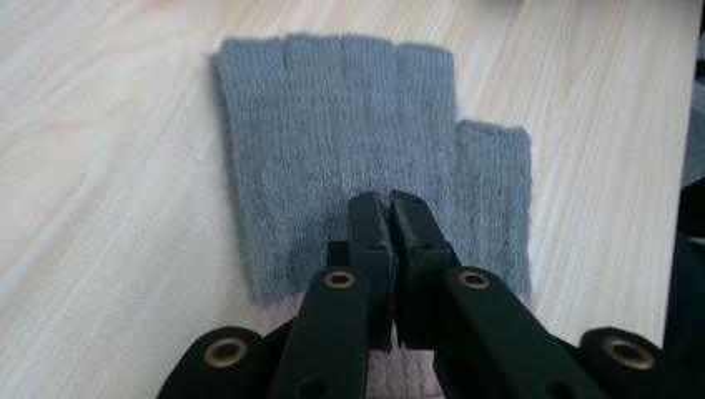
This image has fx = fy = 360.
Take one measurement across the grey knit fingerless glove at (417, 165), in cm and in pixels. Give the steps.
Physical size ≈ 12.4 cm
Opposite edges: (234, 188), (530, 151)
Size in the image = √((530 − 234)² + (188 − 151)²) = 298 px
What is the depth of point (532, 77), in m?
0.179
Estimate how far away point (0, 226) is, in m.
0.120
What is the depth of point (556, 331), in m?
0.143
